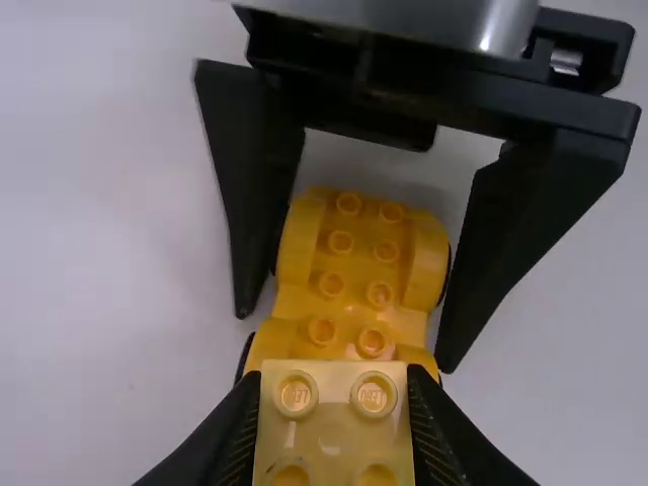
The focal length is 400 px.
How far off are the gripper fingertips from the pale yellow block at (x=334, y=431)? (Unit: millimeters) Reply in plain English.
Around 14 mm, I'd say.
